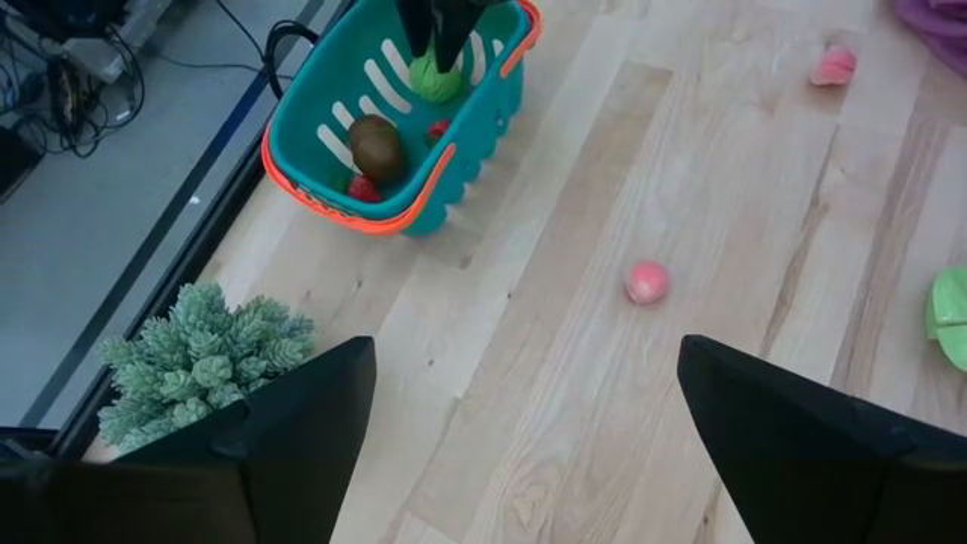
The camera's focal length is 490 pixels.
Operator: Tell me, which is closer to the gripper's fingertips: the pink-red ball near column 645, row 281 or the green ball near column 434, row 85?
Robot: the pink-red ball
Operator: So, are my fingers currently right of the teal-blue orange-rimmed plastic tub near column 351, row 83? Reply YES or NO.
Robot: YES
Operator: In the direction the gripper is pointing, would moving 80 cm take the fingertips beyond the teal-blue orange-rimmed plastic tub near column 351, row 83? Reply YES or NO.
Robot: YES
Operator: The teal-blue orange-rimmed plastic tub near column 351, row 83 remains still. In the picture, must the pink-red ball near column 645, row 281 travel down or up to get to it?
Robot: up
